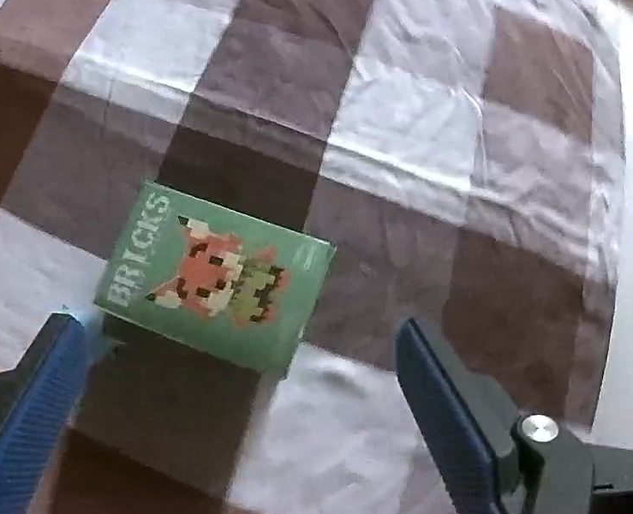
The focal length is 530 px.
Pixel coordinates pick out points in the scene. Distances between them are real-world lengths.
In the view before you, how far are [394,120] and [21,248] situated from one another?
0.895 ft

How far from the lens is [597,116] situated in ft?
1.26

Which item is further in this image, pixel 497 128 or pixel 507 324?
pixel 497 128

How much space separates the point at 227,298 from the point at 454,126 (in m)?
0.21

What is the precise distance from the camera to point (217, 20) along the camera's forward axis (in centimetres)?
37.3

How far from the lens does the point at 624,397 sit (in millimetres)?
1091

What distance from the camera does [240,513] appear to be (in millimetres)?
286

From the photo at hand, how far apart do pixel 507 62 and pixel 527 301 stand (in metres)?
0.19

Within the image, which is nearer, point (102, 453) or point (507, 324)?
point (102, 453)

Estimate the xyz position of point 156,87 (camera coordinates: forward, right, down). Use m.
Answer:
(0.352, -0.114, -0.121)

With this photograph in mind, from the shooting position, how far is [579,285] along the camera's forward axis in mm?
343

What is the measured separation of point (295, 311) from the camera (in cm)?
27.7

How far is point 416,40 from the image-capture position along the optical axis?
0.38m

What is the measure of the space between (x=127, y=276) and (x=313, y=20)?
0.800 ft

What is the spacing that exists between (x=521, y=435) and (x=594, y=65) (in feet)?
1.41

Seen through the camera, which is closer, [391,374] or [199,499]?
[199,499]

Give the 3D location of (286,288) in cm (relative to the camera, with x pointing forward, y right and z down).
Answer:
(28.0, -1.6, 1.7)

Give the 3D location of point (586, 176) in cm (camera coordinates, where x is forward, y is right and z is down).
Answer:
(36.6, 21.0, -5.4)

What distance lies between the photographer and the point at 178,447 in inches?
11.53

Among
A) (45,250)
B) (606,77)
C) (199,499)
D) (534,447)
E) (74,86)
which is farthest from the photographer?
(606,77)

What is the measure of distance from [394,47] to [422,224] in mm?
143

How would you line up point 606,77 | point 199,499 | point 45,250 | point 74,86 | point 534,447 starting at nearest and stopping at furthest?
point 534,447
point 199,499
point 45,250
point 74,86
point 606,77

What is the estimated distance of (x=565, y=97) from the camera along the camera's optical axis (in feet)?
1.26
